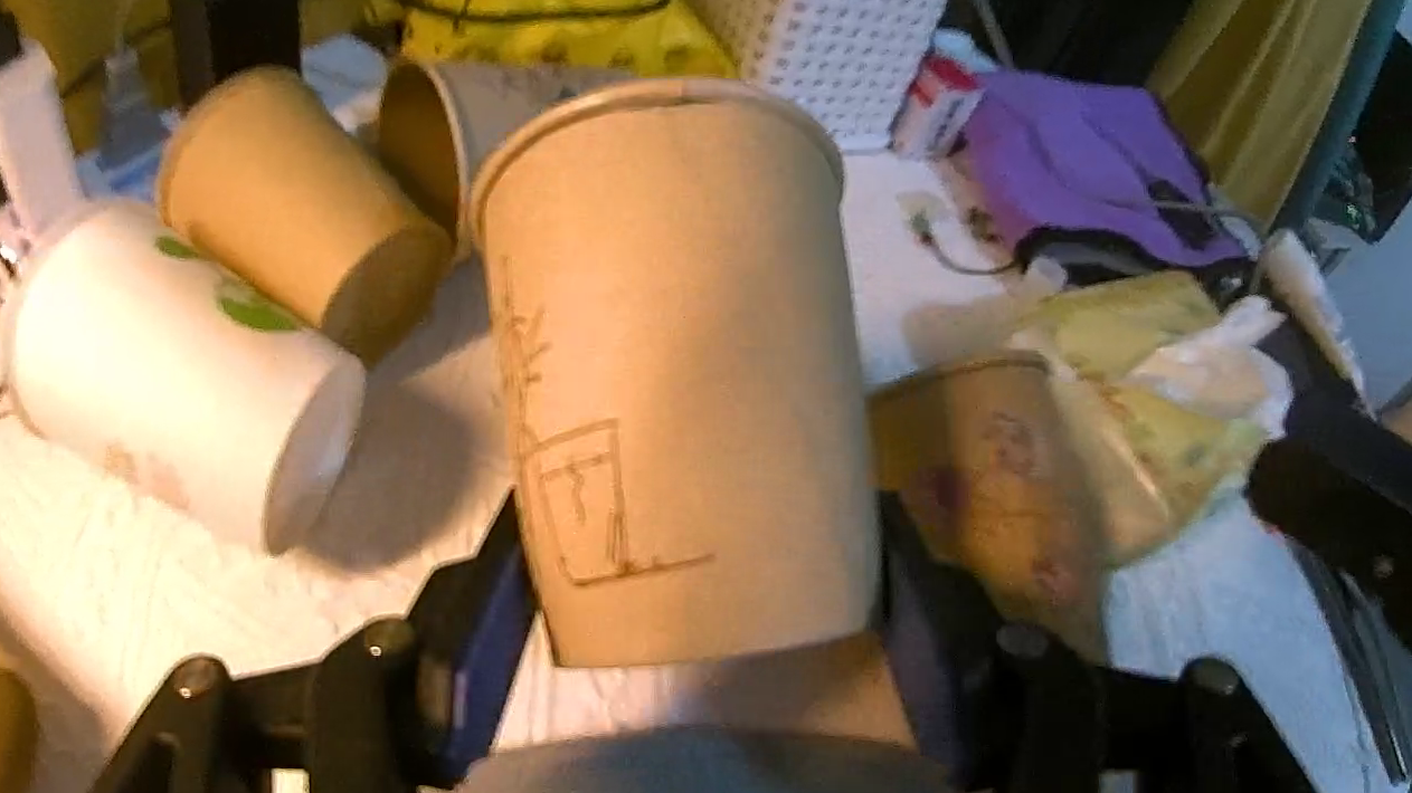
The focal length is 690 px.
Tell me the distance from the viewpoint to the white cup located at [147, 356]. The depth is 111 mm.
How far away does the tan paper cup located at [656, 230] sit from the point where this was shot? Around 97 mm.
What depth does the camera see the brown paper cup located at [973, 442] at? 144 mm or so.
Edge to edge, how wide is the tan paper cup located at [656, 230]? Maybe 54 mm.
